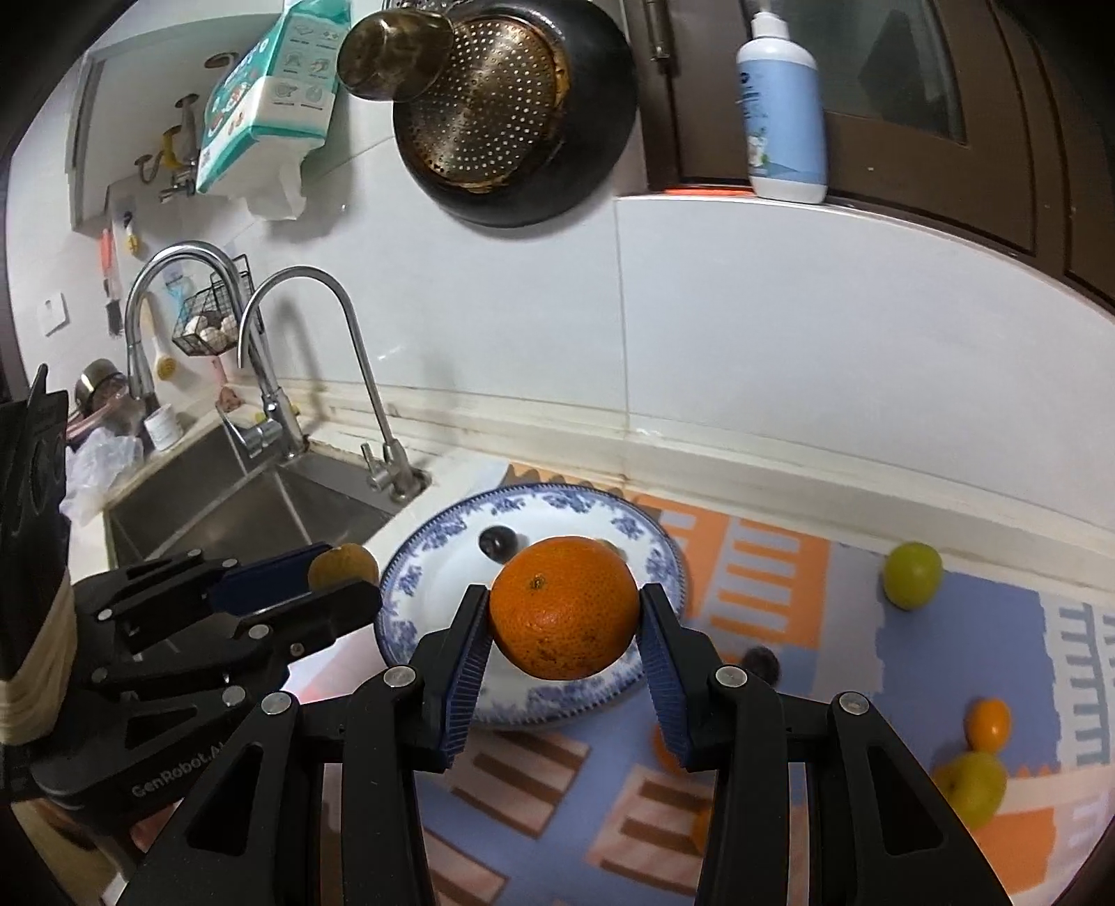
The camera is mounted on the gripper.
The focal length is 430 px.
To carry something from the small orange fruit at x=563, y=605 over to the green fruit at x=911, y=571, which direction in the camera image does the arm travel, right or left? right
If the picture were rotated 270 degrees clockwise, would the green fruit at x=911, y=571 appear below or above the small orange fruit at x=563, y=605? above
